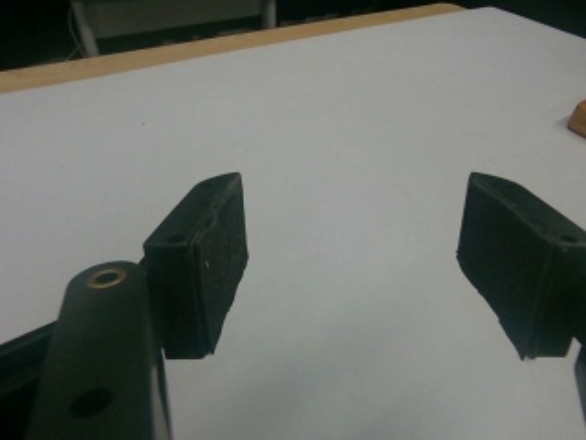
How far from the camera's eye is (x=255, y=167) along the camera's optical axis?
0.882 ft

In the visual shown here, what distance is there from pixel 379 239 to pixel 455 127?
156 mm

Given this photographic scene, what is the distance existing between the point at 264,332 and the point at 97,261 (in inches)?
3.68

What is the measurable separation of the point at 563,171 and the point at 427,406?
8.79 inches

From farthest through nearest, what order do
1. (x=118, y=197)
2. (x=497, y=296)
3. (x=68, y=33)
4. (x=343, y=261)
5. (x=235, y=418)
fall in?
(x=68, y=33)
(x=118, y=197)
(x=343, y=261)
(x=235, y=418)
(x=497, y=296)

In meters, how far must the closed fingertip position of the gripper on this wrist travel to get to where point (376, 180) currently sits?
0.163

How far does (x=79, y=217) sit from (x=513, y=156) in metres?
0.296

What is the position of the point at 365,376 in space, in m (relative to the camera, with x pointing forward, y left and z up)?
(0.163, -0.030, -0.065)

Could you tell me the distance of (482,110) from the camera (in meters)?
0.344

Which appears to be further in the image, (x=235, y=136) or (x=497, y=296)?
(x=235, y=136)

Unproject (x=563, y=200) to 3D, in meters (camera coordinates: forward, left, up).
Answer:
(0.253, -0.184, 0.013)

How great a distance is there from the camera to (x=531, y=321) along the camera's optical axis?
0.075m

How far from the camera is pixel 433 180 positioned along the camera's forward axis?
265 millimetres

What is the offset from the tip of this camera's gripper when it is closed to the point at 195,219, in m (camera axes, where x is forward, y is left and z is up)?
(-0.023, 0.035, -0.004)

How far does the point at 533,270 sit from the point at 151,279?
74mm

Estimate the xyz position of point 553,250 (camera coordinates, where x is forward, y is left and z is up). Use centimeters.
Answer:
(6.9, -4.8, -0.6)

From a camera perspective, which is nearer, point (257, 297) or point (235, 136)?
point (257, 297)

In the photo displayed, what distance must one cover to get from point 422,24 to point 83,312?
22.38 inches

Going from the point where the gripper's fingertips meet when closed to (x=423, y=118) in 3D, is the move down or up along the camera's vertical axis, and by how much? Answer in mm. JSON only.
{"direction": "up", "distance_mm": 82}

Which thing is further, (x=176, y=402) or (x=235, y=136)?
(x=235, y=136)

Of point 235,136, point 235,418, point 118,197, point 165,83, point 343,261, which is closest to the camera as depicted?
point 235,418

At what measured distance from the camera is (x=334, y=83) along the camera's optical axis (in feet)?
1.220

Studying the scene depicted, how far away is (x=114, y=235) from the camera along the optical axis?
0.722ft

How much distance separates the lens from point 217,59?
1.311 feet

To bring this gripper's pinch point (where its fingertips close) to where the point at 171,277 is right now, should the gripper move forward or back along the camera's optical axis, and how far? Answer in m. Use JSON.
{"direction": "back", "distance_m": 0.030}

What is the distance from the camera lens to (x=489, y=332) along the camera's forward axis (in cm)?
17.9

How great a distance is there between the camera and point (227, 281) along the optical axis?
9.2cm
